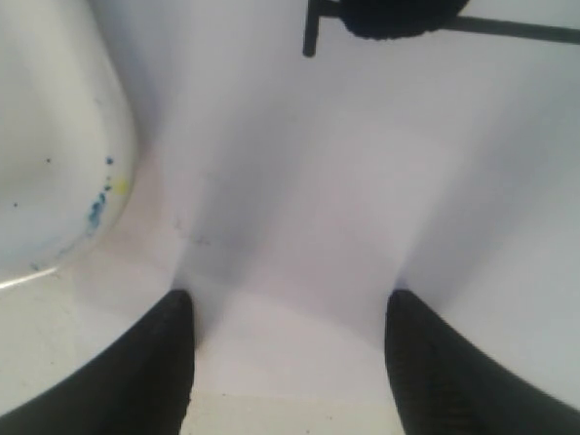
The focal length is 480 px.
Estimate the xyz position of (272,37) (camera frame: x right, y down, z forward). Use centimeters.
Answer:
(-0.4, -3.9, 10.2)

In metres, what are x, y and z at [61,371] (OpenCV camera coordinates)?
(-0.061, 0.041, 0.131)

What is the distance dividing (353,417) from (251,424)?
0.028 meters

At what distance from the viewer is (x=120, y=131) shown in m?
0.098

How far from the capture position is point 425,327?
97 millimetres

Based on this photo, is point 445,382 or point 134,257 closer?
point 445,382

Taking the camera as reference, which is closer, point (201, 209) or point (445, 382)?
point (445, 382)

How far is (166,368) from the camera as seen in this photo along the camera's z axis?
0.096 meters

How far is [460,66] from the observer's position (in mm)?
104

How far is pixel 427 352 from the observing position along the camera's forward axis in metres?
0.091

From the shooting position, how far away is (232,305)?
12.4 cm

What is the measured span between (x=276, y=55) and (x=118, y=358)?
0.224 feet

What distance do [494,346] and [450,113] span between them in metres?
0.062

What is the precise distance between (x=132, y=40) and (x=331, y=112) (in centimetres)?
4.6

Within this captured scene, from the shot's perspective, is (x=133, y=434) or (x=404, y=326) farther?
(x=404, y=326)

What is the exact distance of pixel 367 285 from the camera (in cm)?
12.2

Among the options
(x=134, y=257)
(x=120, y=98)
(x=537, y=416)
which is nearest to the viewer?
(x=537, y=416)

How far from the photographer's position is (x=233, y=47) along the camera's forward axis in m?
0.103

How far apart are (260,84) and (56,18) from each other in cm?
4.2

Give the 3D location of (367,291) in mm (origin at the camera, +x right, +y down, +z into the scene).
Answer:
(19, 18, 122)

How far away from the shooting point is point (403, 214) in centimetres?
11.5

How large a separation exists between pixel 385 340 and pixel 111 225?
0.230 feet

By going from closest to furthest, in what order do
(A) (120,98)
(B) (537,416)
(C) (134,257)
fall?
(B) (537,416) < (A) (120,98) < (C) (134,257)
